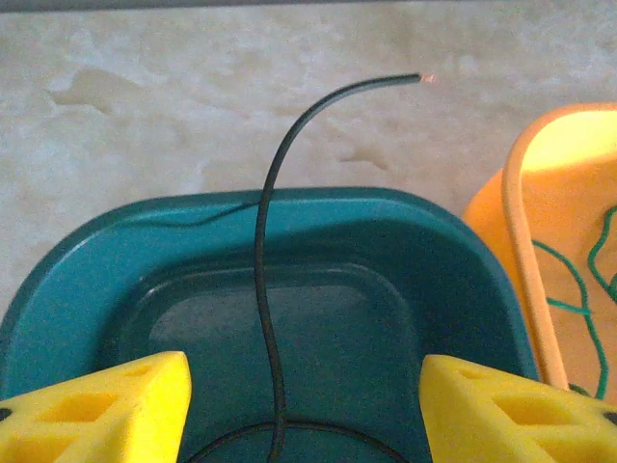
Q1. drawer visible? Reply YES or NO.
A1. NO.

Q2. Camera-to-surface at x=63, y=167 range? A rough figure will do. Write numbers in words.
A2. Eight inches.

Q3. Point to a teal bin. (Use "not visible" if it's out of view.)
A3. x=77, y=281

